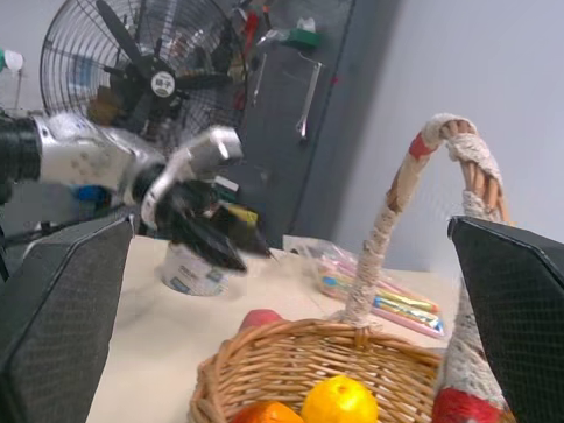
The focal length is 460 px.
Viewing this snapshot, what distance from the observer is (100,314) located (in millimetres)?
79

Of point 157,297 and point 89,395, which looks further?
point 157,297

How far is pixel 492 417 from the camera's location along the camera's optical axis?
0.535ft

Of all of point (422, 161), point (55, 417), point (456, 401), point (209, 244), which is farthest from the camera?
point (209, 244)

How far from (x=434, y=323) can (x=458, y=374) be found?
592 millimetres

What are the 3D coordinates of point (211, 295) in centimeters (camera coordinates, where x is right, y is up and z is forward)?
(-9.6, -11.4, 62.6)

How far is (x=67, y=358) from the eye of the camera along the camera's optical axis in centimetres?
6.7

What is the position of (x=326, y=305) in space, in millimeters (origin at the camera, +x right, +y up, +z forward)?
(67, -143, 708)

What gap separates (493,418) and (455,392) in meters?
0.014

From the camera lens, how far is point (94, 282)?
0.254 feet

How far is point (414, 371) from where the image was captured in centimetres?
34.5

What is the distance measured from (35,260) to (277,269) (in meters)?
0.747

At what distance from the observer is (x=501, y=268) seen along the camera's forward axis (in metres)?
0.085

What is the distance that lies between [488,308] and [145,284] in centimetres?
56.1

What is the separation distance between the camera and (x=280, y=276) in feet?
2.562

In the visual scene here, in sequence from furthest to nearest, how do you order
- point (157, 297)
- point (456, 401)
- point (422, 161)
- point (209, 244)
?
point (157, 297)
point (209, 244)
point (422, 161)
point (456, 401)

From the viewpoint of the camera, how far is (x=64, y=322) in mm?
66

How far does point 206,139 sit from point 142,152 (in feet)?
0.217

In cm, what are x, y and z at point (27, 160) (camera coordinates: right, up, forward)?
(-20.9, 4.2, 36.5)

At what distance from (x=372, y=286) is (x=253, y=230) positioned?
13.7 cm

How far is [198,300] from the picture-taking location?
0.600 metres

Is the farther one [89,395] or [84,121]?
[84,121]

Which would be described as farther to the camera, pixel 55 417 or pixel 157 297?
pixel 157 297
